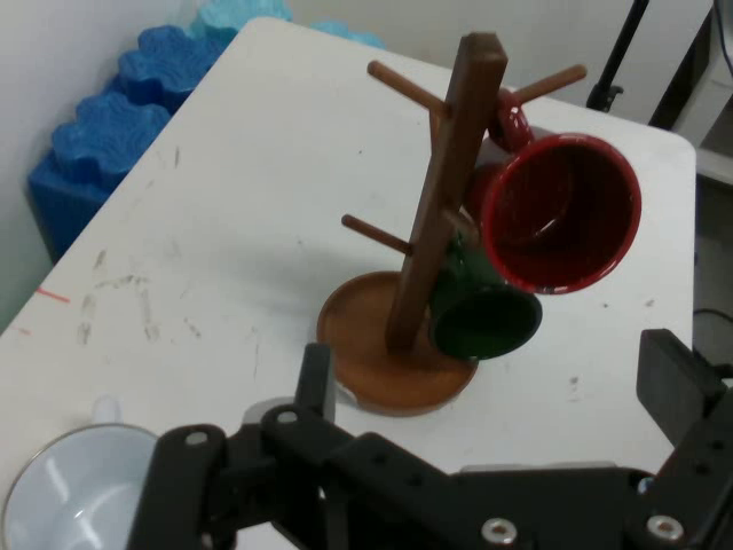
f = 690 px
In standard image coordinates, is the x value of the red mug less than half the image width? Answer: No
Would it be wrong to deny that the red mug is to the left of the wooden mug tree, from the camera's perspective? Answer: No
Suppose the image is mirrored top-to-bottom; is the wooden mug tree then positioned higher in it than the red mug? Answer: Yes
